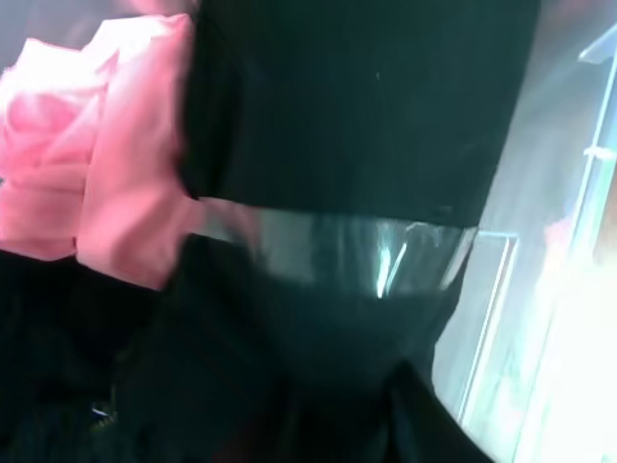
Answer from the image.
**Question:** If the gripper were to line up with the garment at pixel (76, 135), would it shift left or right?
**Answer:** Left.

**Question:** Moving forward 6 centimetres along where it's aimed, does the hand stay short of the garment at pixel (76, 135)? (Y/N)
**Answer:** Y.

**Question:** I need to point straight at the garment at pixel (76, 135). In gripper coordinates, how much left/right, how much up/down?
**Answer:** Left: 12.6 centimetres, up: 2.6 centimetres.

